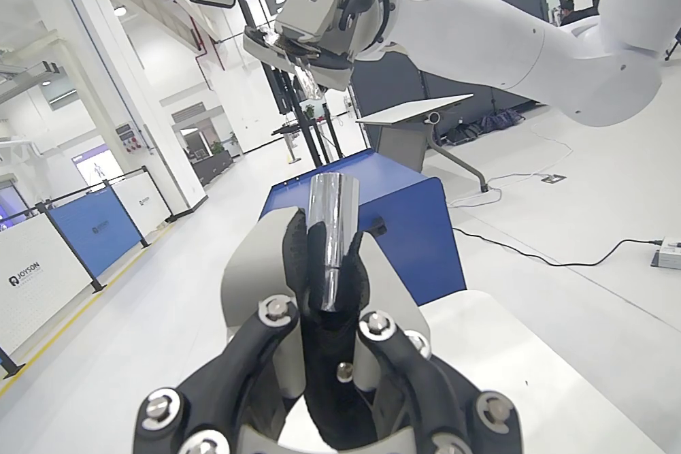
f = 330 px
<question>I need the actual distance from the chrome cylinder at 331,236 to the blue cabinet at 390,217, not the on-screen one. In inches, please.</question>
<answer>Around 21.1 inches.</answer>
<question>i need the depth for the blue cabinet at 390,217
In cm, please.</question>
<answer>That's 64.1 centimetres.</answer>
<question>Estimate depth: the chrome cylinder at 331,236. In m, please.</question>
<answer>It's 0.120 metres away.</answer>
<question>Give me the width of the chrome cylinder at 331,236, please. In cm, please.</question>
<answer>That'd be about 1.6 centimetres.</answer>
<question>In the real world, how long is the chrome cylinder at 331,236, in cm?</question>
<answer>Around 5.2 centimetres, longest side.</answer>
